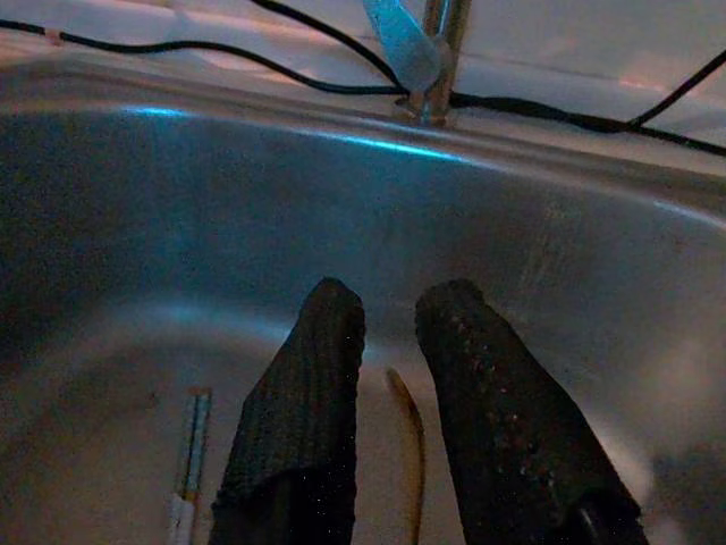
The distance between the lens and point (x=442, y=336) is 84 mm.
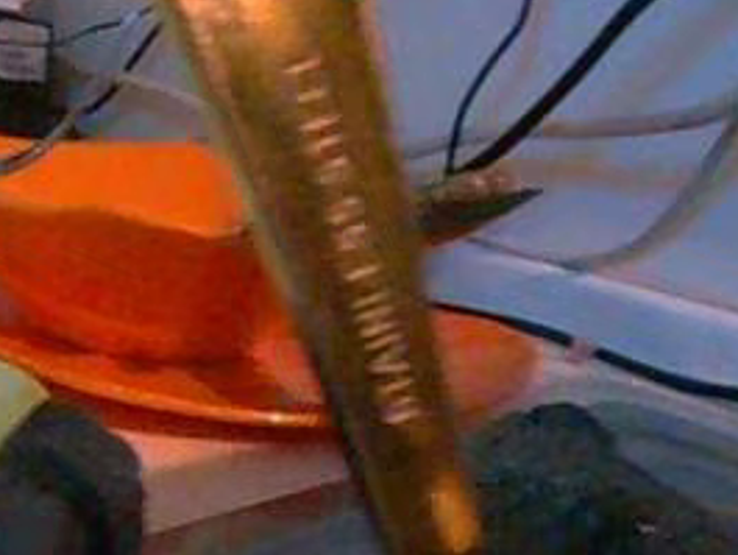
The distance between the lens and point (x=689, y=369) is 497 mm.
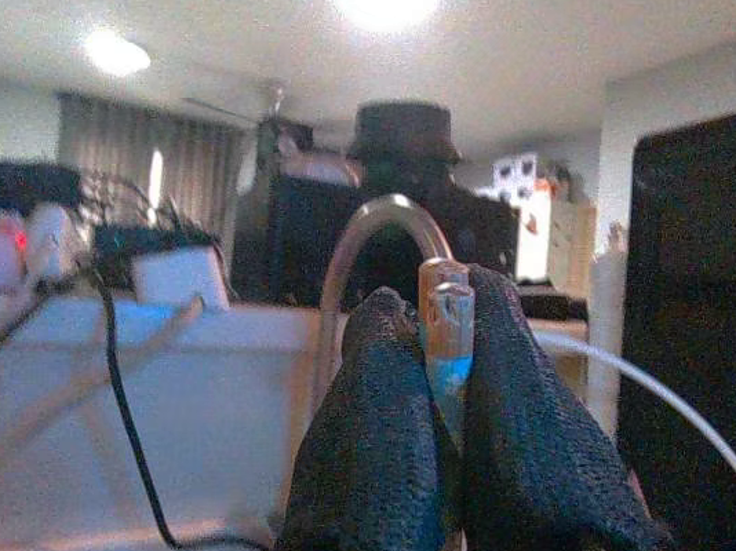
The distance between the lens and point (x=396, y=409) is 66 mm.
